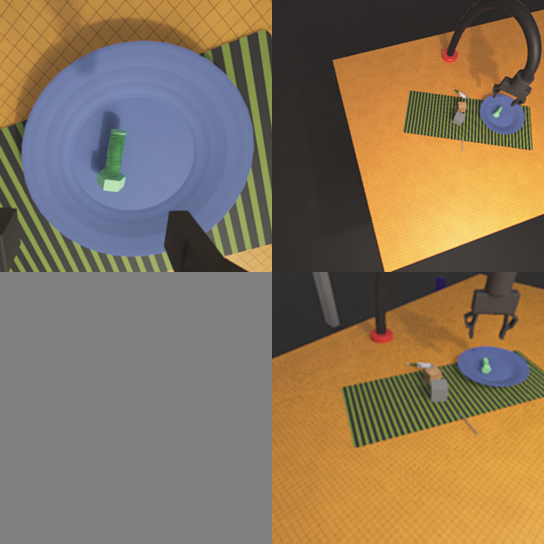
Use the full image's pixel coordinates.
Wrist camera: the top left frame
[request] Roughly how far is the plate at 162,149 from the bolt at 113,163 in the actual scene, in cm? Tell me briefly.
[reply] Estimated: 5.7 cm.
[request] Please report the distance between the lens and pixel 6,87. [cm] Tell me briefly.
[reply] Looks like 17.9 cm.
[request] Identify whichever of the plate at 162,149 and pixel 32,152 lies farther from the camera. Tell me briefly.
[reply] The plate at 162,149 is the farther one.
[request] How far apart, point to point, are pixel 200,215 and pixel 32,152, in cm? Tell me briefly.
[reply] Around 19.0 cm, point to point.
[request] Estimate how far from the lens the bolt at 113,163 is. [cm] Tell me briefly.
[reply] Roughly 19.5 cm from the viewpoint.
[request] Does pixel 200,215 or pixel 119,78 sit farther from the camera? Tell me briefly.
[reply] Pixel 200,215.
